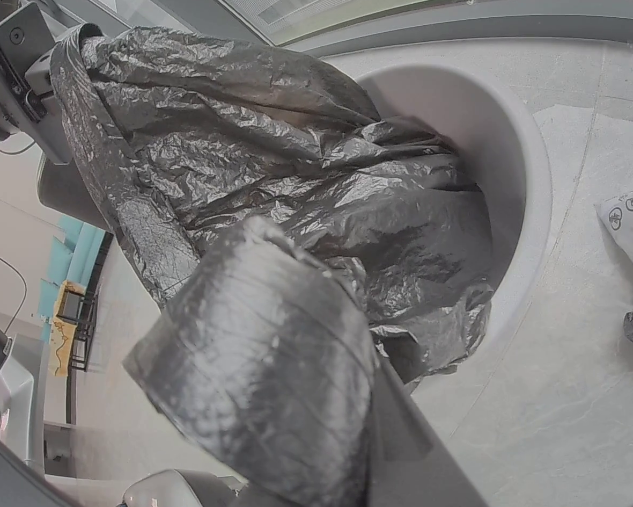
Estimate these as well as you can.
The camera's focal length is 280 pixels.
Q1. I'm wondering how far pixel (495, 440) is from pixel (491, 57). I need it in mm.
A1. roughly 569 millimeters

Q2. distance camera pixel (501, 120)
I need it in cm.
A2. I'd say 11.5 centimeters.

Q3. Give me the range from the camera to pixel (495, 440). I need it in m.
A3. 0.245 meters.

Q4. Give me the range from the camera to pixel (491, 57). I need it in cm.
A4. Its depth is about 34.8 centimeters.

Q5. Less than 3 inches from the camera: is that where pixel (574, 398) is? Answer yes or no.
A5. no

